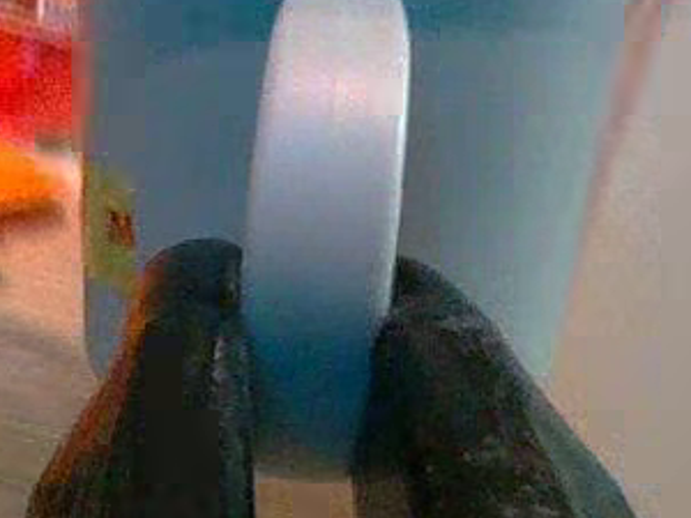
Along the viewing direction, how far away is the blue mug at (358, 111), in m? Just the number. 0.083
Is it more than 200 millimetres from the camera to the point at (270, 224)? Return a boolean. False
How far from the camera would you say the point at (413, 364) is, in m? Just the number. 0.076
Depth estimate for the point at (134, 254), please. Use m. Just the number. 0.126
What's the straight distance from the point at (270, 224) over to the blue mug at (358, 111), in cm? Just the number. 1.3
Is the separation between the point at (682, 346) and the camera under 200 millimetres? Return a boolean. False
